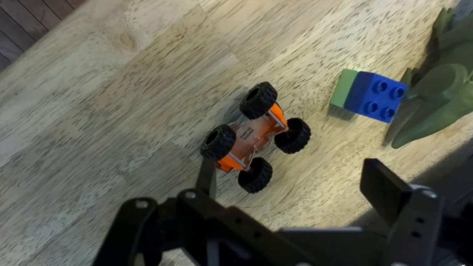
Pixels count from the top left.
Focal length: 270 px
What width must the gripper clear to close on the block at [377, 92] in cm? 3.7
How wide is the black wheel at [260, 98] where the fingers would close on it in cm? 2.6
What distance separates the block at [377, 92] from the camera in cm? 19.8
